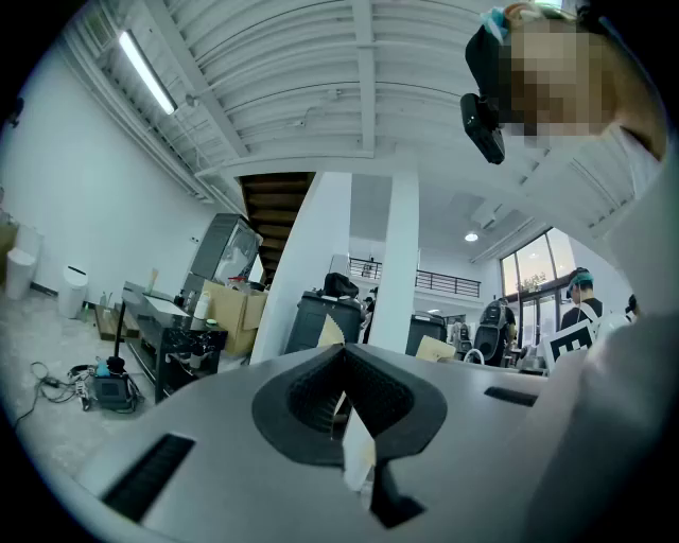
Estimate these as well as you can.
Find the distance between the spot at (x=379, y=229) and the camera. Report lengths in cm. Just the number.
675

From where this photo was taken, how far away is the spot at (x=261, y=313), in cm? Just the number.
121

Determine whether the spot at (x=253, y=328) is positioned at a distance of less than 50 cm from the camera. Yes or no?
No.

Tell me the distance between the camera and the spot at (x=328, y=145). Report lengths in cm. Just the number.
149

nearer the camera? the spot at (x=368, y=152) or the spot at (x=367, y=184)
spot at (x=368, y=152)

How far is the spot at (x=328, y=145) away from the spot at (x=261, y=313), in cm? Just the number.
180

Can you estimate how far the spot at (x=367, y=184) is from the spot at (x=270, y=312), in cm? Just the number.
489

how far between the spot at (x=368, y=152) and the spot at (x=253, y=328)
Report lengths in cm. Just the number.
190

